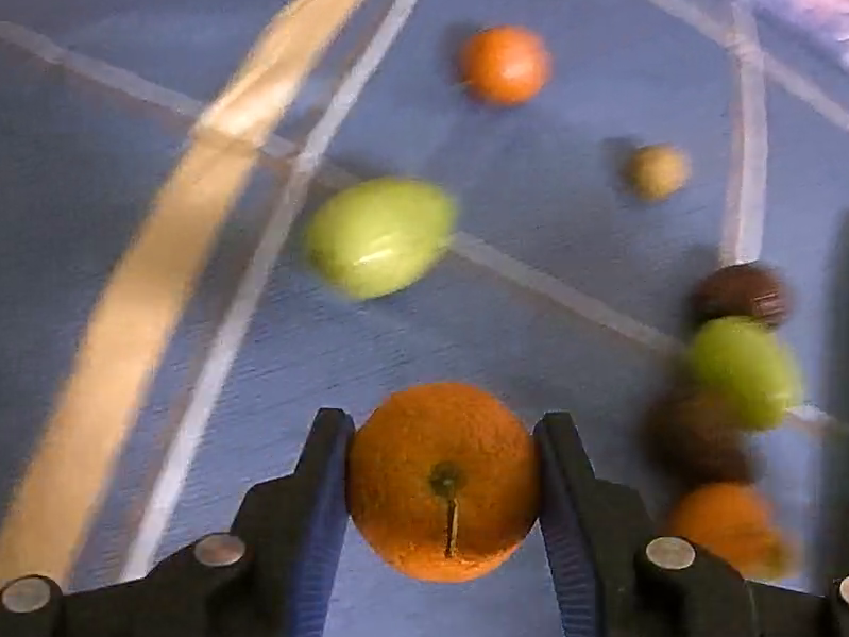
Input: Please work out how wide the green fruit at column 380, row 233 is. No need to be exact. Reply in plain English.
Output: The breadth of the green fruit at column 380, row 233 is about 0.04 m.
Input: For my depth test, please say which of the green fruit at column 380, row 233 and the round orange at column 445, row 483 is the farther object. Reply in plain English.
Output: Between the green fruit at column 380, row 233 and the round orange at column 445, row 483, the one lying at greater depth is the green fruit.
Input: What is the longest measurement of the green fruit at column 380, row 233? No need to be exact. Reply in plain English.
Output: Based on the photo, the length of the green fruit at column 380, row 233 is estimated at 0.05 m.
